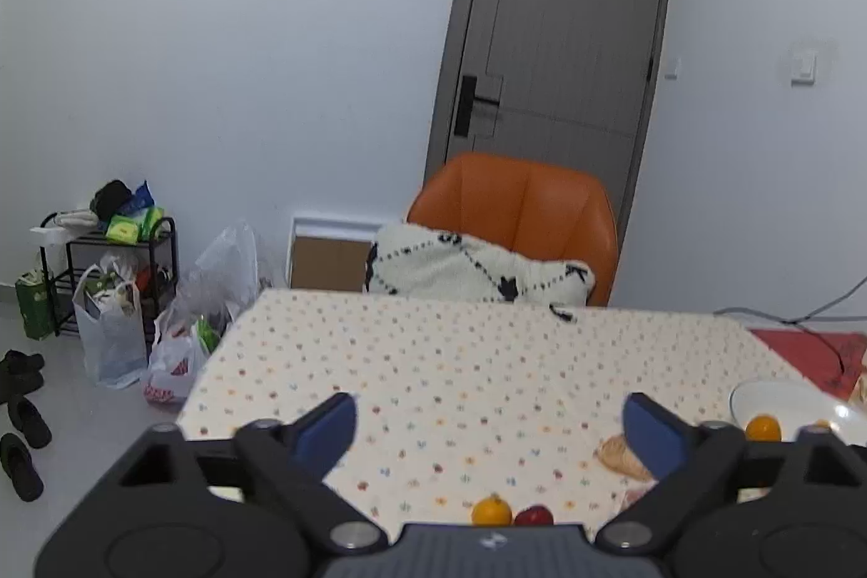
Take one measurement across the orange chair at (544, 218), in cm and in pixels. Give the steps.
True size: about 45.2 cm
Edges: (438, 170), (618, 251)
Size in pixels = sqrt((618 - 438)^2 + (251 - 170)^2) = 197 px
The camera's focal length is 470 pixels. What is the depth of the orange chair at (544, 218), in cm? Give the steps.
Distance = focal length * true size / size in pixels = 470 * 45.2 / 197 = 107.8 cm
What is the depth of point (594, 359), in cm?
51.8
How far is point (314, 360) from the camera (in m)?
0.416
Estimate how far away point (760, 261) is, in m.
1.209
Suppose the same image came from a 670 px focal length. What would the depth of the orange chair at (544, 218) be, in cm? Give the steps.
Distance = focal length * true size / size in pixels = 670 * 45.2 / 197 = 153.7 cm
